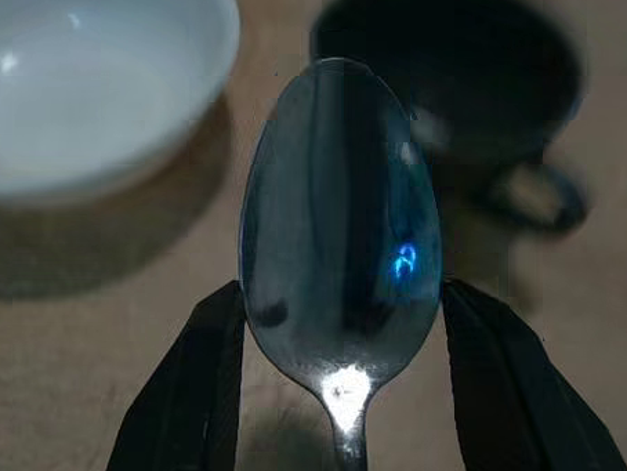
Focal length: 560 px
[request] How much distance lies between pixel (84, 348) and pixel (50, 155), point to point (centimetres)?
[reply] approximately 7.6 centimeters
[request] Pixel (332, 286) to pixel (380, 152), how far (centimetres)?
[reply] approximately 2.7 centimeters
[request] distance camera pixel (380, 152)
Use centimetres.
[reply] approximately 10.6 centimeters
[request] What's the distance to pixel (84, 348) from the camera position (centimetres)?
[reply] approximately 18.1 centimeters
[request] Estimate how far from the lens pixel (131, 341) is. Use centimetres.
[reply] approximately 18.3 centimeters
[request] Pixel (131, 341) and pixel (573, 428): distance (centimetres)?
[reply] approximately 14.5 centimeters
